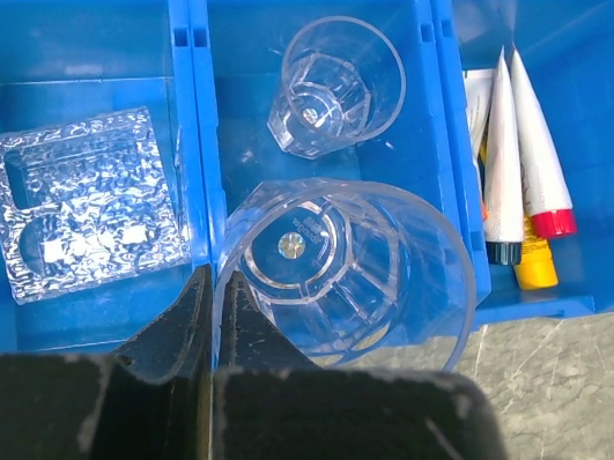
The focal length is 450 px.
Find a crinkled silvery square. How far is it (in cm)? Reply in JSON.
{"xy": [78, 191], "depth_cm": 26.7}
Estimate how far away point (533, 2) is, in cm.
30.6
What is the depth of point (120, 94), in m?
0.36
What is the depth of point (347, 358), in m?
0.18
